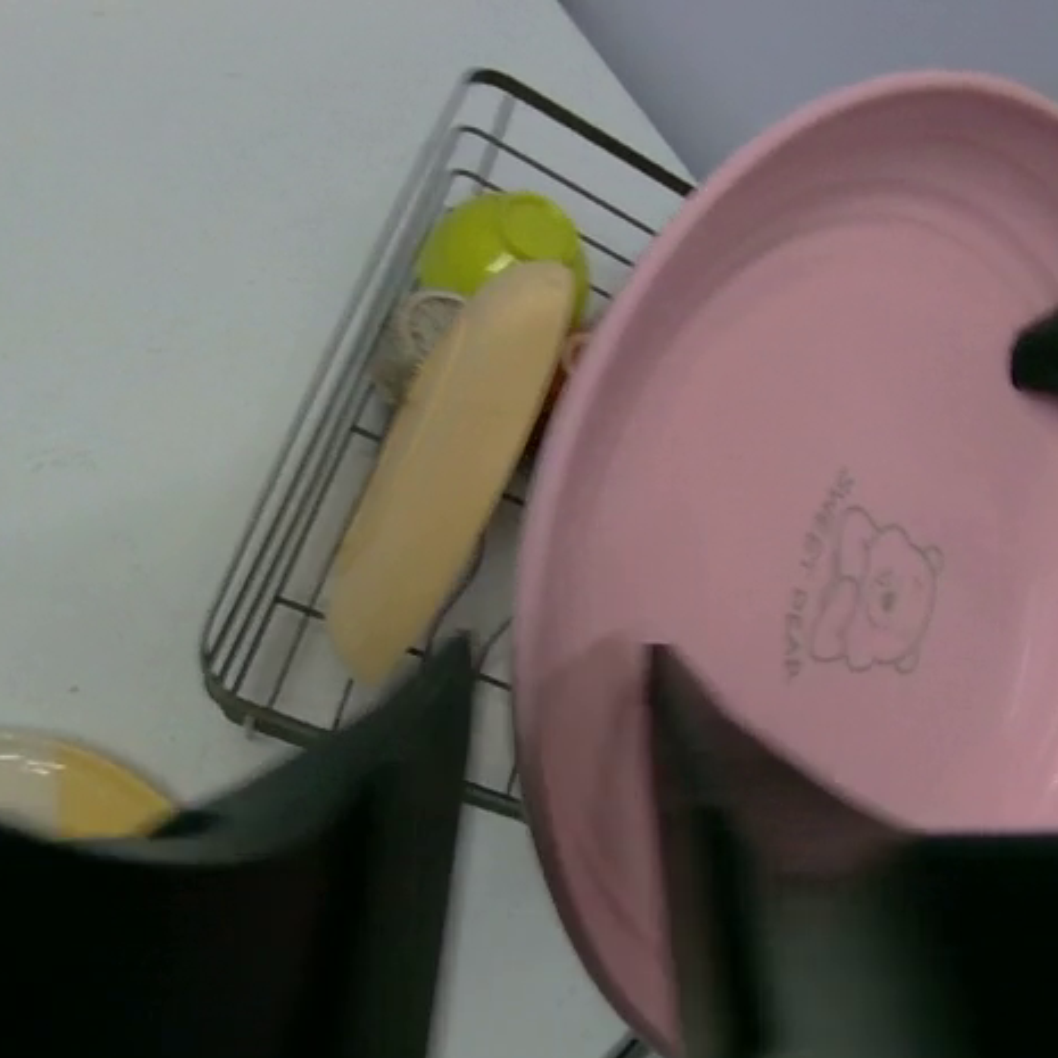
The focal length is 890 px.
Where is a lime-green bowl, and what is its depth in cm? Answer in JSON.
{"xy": [490, 233], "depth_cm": 51.4}
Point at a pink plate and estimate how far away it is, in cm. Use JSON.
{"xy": [940, 579], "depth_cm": 20.8}
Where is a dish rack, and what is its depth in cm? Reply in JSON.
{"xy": [276, 681], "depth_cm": 42.8}
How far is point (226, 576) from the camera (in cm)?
43.8
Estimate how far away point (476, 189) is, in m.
0.633
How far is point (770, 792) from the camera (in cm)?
8.4
